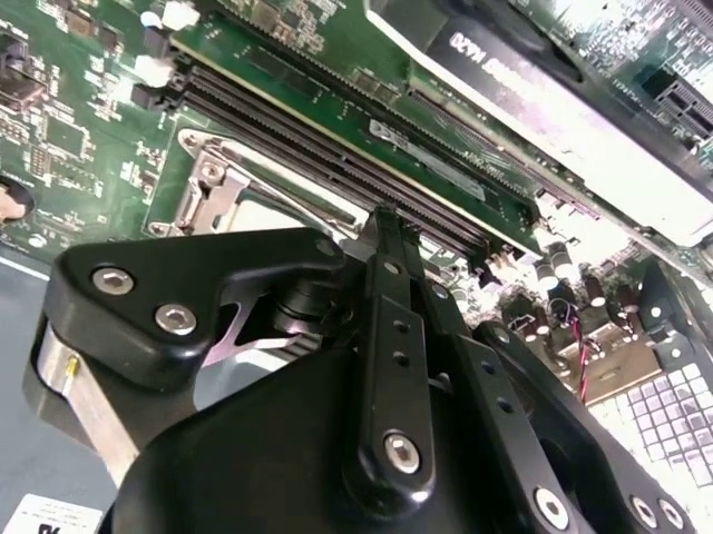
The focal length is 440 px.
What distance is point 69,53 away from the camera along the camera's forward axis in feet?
0.503

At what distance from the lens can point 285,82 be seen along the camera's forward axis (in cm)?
13.1

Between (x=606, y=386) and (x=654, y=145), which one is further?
(x=606, y=386)

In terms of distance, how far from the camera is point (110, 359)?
0.070m

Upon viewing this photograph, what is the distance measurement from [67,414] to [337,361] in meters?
0.050

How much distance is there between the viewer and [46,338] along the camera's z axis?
0.075 meters

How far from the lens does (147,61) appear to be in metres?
0.135

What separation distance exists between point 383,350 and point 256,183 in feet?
0.378

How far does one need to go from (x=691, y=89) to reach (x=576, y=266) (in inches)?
3.26

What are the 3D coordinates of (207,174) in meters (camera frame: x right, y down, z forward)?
(-0.058, -0.036, 0.174)

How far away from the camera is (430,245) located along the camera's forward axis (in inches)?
7.77

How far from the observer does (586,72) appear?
0.104m

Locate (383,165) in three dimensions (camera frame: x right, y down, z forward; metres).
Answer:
(0.009, -0.030, 0.134)

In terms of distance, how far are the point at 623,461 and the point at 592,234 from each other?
120 millimetres

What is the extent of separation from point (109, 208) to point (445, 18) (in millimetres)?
183

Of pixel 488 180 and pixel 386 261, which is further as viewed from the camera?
pixel 488 180

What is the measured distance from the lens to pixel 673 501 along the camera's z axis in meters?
0.081

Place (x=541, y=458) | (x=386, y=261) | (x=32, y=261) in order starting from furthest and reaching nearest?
(x=32, y=261) → (x=386, y=261) → (x=541, y=458)

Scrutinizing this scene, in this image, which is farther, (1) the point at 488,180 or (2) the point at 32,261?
(2) the point at 32,261

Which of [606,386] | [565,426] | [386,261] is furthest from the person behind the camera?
[606,386]

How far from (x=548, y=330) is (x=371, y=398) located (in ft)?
0.601

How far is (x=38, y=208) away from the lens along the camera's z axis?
20.7 centimetres

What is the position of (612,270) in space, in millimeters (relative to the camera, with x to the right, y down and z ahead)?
(115, 3, 195)
